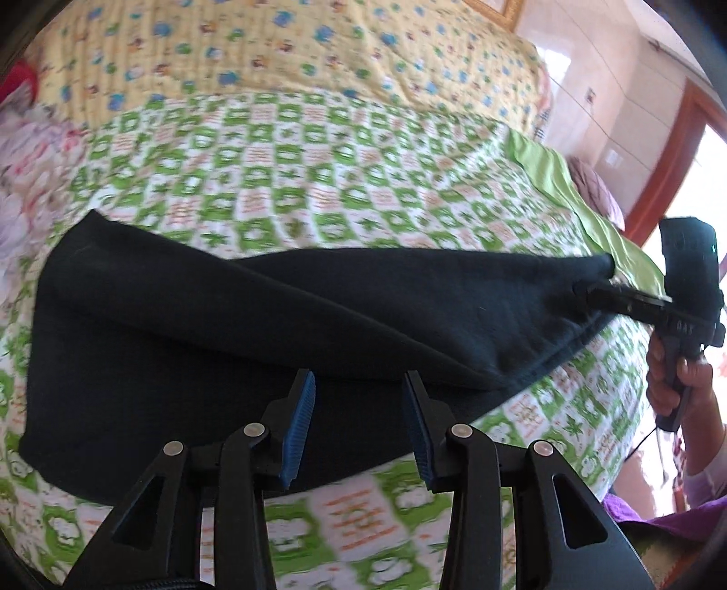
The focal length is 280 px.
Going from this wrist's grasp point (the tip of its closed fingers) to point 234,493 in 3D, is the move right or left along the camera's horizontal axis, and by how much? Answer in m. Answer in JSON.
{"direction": "left", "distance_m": 0.029}

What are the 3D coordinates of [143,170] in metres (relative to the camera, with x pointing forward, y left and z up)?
(0.245, 0.268, 0.168)

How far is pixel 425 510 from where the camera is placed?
13.2 cm

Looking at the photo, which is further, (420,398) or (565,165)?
(565,165)

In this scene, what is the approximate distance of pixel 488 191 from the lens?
16.22 inches

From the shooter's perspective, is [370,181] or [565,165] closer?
[370,181]

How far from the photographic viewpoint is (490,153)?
0.52m

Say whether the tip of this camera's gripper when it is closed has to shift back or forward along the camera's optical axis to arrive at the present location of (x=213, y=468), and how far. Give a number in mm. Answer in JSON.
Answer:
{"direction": "back", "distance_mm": 67}

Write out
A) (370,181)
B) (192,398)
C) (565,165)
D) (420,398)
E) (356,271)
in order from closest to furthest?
(420,398) → (192,398) → (356,271) → (370,181) → (565,165)

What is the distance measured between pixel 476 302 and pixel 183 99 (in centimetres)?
52.5

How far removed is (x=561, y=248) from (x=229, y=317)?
0.47 metres

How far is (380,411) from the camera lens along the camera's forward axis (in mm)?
166

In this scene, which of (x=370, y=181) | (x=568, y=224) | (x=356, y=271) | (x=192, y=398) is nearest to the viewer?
(x=192, y=398)

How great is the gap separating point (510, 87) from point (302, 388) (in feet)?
2.97

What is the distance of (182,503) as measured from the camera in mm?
47

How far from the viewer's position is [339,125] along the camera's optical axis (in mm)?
374

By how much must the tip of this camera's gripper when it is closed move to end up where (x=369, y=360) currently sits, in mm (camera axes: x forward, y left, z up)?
(37, -8, 1)

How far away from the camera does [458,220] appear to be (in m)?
0.35

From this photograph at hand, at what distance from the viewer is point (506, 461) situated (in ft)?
0.22

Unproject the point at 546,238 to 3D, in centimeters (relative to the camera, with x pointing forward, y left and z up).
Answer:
(37.8, -31.4, 10.9)

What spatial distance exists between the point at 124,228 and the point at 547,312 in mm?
406

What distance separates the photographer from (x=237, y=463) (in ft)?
0.20

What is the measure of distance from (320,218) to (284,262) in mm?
88

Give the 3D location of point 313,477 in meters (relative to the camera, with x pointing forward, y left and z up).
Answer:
(0.134, 0.025, -0.097)

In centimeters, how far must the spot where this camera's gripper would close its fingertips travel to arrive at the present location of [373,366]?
4.0

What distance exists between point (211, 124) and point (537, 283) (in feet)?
1.54

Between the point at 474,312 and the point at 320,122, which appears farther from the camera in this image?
the point at 320,122
